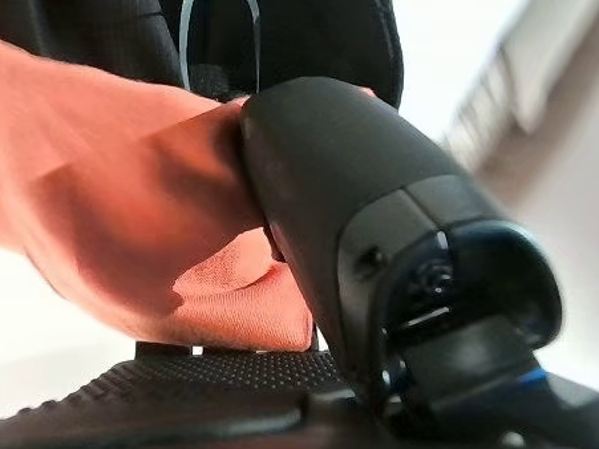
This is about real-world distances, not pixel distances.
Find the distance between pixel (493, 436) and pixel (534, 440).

0.5 centimetres

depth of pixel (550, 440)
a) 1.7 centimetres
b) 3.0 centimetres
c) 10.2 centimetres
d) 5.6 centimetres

d

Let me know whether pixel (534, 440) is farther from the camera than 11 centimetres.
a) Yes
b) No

b

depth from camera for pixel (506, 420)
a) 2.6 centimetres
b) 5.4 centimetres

b

